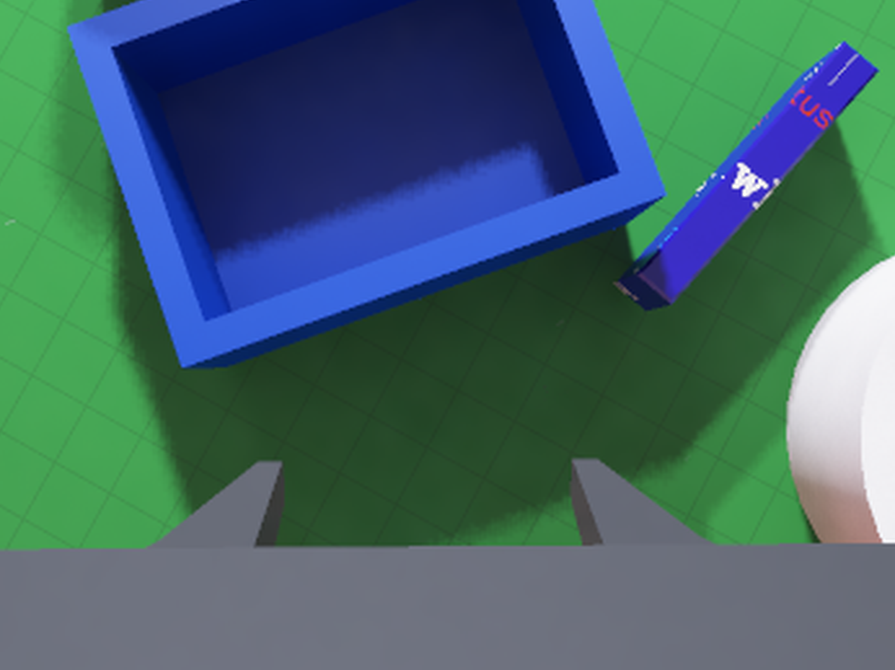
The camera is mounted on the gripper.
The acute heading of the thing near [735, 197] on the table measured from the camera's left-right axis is 48°.
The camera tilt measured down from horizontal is 88°.
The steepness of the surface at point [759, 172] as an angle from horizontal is 0°.
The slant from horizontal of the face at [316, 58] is 0°.
